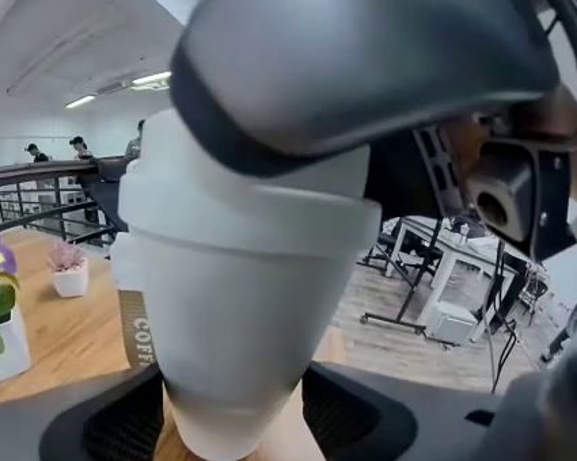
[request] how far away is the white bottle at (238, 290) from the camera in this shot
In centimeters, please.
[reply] approximately 3.8 centimeters
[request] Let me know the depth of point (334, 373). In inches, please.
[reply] approximately 2.5 inches
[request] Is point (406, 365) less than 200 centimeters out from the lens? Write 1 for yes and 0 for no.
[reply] 1
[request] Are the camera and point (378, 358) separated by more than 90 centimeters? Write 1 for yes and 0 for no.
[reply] 1
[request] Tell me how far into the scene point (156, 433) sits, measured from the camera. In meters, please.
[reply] approximately 0.047 meters
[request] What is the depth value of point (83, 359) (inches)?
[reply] approximately 4.3 inches
